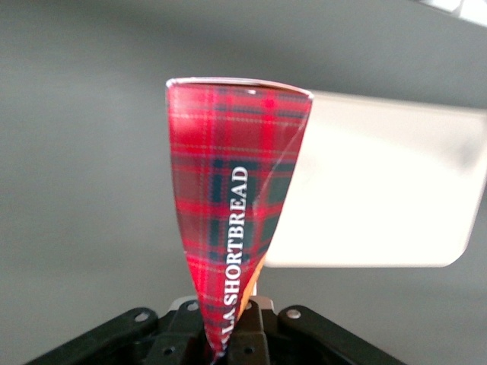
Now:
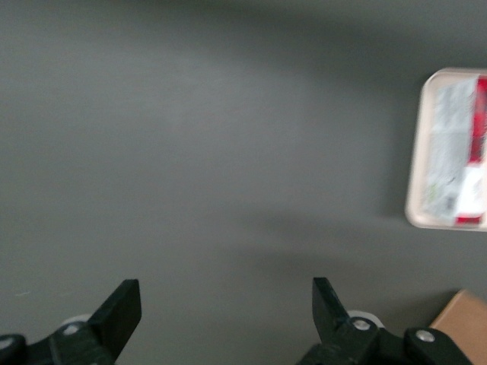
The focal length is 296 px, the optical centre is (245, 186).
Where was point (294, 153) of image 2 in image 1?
[113, 187]
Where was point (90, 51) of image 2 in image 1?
out of view
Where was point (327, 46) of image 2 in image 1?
[147, 51]
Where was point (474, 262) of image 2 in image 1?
[325, 297]
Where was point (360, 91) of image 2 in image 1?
hidden
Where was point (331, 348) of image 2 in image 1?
on the gripper
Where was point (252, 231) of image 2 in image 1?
[67, 281]
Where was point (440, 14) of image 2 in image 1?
[288, 22]
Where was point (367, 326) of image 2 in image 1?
on the gripper
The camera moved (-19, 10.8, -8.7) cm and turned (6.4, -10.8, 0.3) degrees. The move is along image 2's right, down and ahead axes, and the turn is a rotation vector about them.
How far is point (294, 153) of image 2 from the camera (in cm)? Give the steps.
Match in image 1: (113, 187)
Lens distortion: small
With the camera's turn undone = (113, 187) rotated by (-6.4, 10.8, -0.3) degrees = (175, 220)
Shift in x = 175 − 294 = -119 px
Pixels from centre = 175 − 245 = -70 px
Depth = (focal length × move right − pixels from centre × move ahead) ÷ shift = (296 × (-19) − (-70) × (-8.7)) ÷ (-119) = (-5624 − 609) ÷ (-119) = -6233 ÷ (-119) = 52.4 cm
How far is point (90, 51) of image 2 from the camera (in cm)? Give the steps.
Match in image 1: out of view, so can't triangulate
Depth ≈ 50.1 cm
